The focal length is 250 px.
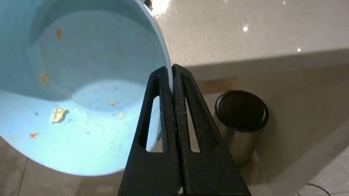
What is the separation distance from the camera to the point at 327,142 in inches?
29.48

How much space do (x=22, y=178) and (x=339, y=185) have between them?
4.620 feet

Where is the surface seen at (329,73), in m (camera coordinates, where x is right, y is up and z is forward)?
(0.408, 0.067, 0.694)

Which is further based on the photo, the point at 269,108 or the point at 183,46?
the point at 269,108

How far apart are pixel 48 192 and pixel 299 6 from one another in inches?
45.64

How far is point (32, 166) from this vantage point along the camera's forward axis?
1138 mm

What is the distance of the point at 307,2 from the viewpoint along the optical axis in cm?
50.6

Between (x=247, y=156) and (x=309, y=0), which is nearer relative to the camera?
(x=309, y=0)

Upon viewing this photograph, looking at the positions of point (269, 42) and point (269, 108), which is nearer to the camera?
point (269, 42)

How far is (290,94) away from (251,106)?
0.166 meters

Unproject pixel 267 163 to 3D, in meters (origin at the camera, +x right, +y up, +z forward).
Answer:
(0.391, -0.278, 1.116)

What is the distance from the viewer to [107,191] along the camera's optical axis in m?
1.093

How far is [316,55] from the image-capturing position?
41.8 centimetres

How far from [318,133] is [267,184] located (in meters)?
0.446

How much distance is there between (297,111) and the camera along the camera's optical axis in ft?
2.809

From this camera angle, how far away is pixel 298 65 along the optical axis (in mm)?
422

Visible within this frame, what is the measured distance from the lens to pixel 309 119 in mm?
804

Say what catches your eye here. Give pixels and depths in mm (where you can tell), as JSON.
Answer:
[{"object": "black-lidded bin", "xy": [241, 118], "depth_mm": 976}, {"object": "dish", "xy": [56, 60]}, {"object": "scraps", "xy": [58, 114]}]
